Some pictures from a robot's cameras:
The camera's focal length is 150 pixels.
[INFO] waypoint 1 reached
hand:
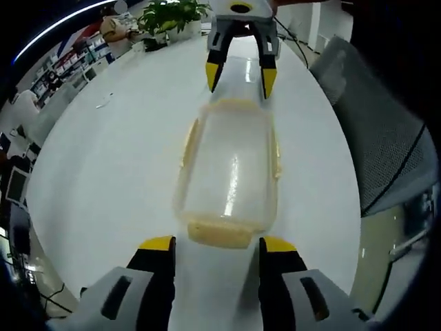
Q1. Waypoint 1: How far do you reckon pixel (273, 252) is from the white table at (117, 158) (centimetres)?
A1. The direct distance between pixel (273, 252) and the white table at (117, 158) works out to 24.2 cm.

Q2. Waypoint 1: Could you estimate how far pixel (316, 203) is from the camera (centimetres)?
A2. The distance between the camera and pixel (316, 203) comes out to 14.3 cm.

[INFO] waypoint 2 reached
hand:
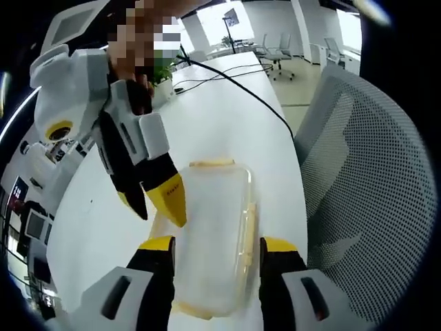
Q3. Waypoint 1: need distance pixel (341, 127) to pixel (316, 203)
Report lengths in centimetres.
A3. Straight-line distance, pixel (341, 127) to pixel (316, 203): 17.6 cm.

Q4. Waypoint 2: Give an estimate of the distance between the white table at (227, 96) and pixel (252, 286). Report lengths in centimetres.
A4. Taking depth into account, the white table at (227, 96) and pixel (252, 286) are 53.4 cm apart.

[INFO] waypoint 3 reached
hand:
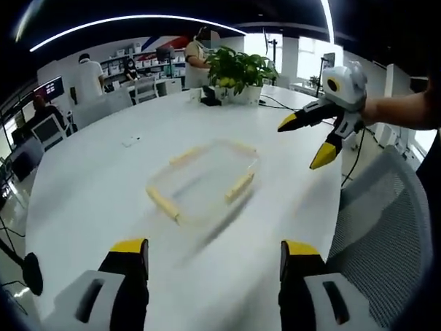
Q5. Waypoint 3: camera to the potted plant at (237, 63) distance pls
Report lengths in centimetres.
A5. The camera depth at the potted plant at (237, 63) is 63.8 cm.

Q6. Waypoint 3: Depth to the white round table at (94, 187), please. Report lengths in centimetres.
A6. The z-distance from the camera to the white round table at (94, 187) is 27.9 cm.

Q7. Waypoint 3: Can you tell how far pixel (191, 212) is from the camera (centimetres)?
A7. The camera depth at pixel (191, 212) is 24.6 cm.

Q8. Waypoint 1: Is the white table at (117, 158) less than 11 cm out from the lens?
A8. Nope

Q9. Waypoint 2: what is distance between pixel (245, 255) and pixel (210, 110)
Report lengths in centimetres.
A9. In the real scene, pixel (245, 255) and pixel (210, 110) are separated by 42.0 cm, point to point.

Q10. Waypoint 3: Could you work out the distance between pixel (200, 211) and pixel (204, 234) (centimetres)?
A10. The direct distance between pixel (200, 211) and pixel (204, 234) works out to 4.5 cm.

